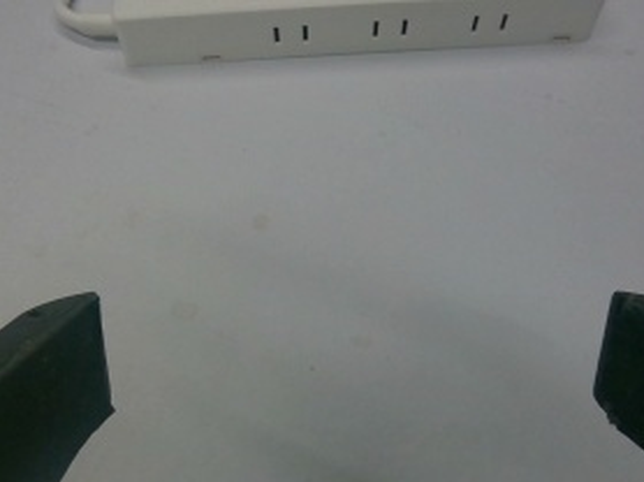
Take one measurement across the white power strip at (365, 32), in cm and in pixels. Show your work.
True size ≈ 23.4 cm
Endpoints: (84, 32), (589, 32)
Apparent size = 589 − 84 = 505 px
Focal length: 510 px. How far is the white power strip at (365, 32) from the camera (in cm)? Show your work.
Distance = focal length × true size / apparent size = 510 × 23.4 / 505 = 23.6 cm
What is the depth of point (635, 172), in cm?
18.9
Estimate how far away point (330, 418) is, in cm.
14.7
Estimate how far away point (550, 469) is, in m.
0.138
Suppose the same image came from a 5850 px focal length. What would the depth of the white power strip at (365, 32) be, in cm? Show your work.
Distance = focal length × true size / apparent size = 5850 × 23.4 / 505 = 271.1 cm
